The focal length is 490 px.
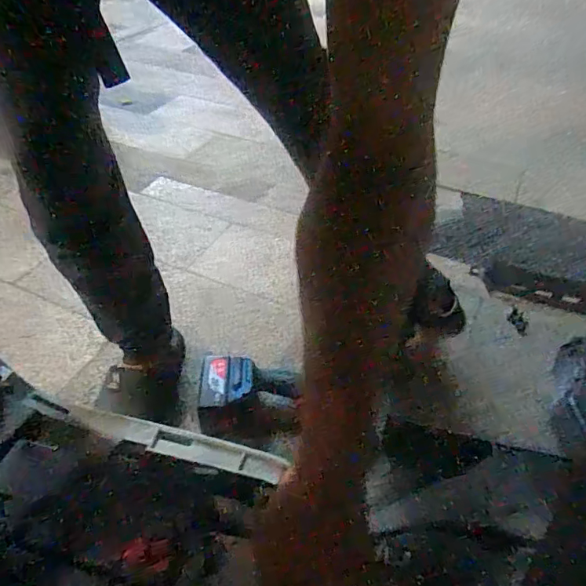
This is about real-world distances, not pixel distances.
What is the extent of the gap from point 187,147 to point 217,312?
2.283 feet

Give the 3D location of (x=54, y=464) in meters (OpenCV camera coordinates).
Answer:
(-0.205, 0.147, 0.417)

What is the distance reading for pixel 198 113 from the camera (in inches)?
61.13

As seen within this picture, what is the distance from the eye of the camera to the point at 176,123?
1.49 meters

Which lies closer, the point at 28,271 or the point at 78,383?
the point at 78,383

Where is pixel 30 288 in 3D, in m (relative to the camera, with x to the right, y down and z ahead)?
(-0.541, -0.009, 1.007)

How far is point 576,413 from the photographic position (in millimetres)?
273

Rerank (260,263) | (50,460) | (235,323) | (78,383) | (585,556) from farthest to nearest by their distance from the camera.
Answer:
1. (260,263)
2. (235,323)
3. (78,383)
4. (50,460)
5. (585,556)

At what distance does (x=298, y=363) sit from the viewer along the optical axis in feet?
2.87

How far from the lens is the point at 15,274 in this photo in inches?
39.94

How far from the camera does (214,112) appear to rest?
1.56 metres

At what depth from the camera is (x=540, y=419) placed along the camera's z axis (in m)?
0.30

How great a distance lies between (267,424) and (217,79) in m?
1.27

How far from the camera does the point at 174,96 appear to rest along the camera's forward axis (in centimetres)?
158.1

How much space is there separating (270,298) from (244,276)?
9.2 centimetres

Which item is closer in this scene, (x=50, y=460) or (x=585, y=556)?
(x=585, y=556)

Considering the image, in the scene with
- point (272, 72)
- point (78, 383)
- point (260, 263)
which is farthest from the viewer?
point (260, 263)

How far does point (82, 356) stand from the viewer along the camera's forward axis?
874mm

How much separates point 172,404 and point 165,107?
1081mm

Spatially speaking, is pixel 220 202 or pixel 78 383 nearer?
pixel 78 383

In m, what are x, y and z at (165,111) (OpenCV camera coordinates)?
(-0.400, -0.572, 1.537)

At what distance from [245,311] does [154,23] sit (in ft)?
3.91

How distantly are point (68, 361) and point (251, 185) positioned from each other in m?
0.74
